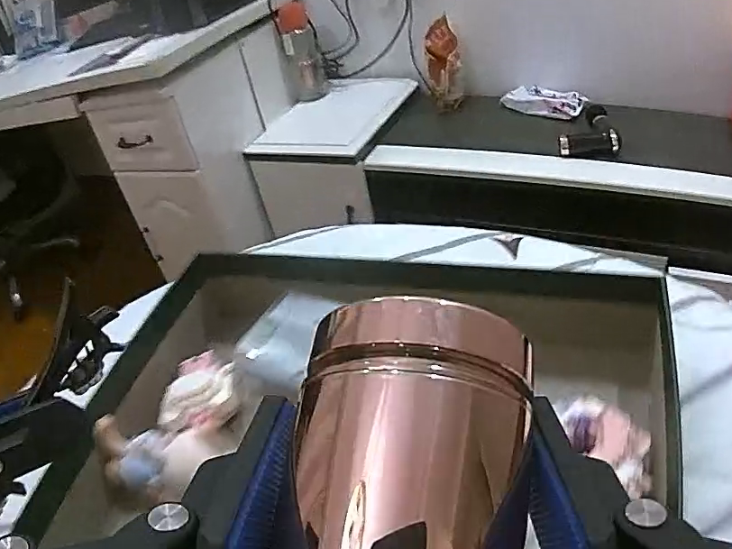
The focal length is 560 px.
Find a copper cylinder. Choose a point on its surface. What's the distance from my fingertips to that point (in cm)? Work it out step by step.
Where the fingertips would meet: pixel (406, 426), depth ≈ 12.9 cm
Copper cylinder: pixel (414, 413), depth ≈ 9.1 cm
Forward = object depth − fingertip depth = 9.1 − 12.9 = -3.8 cm
Right of the fingertips ≈ 0.1 cm
Down from the fingertips ≈ -1.3 cm
Total distance = √(forward² + right² + down²) = √((-3.8)² + 0.1² + (-1.3)²) = 4.0 cm
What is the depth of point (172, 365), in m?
0.316
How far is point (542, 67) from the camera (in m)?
1.239
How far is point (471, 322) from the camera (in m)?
0.101
